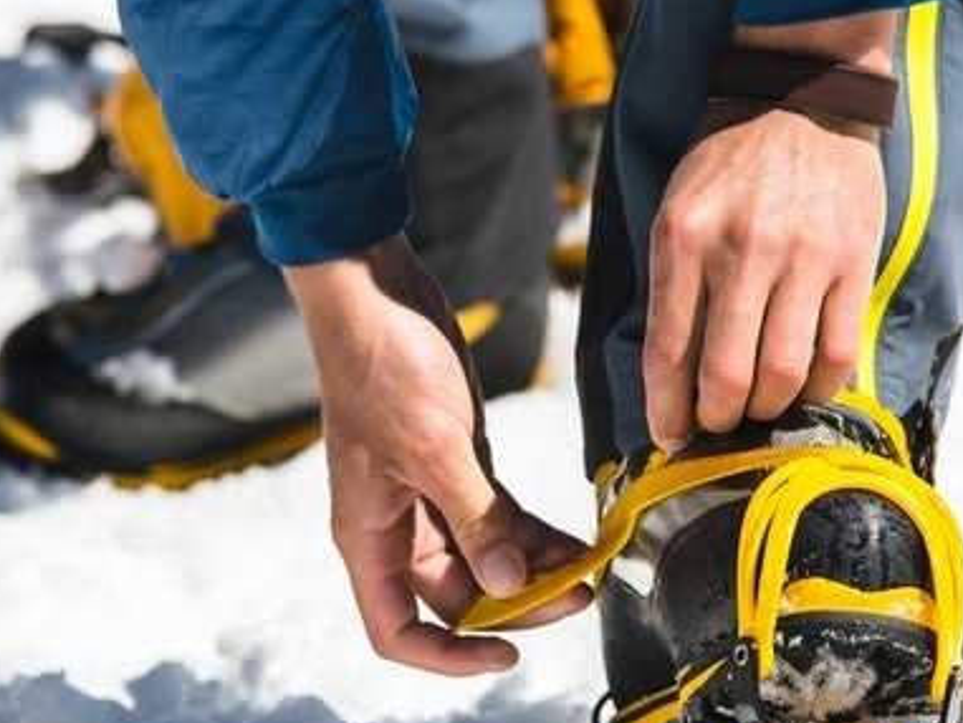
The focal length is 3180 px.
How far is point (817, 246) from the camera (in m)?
1.15
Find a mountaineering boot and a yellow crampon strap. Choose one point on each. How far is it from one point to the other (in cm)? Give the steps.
Mountaineering boot: pixel (195, 370), depth ≈ 178.6 cm
Yellow crampon strap: pixel (671, 486), depth ≈ 122.4 cm
Difference in the image plane ≈ 24.2 cm
Depth difference = 178.6 - 122.4 = 56.2 cm
Total distance = sqrt(difference in the image plane^2 + depth difference^2) = sqrt(24.2^2 + 56.2^2) = 61.2 cm
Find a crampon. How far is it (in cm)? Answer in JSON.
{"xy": [782, 645], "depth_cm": 114.0}
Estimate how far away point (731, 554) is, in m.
1.17
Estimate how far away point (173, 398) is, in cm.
177.5
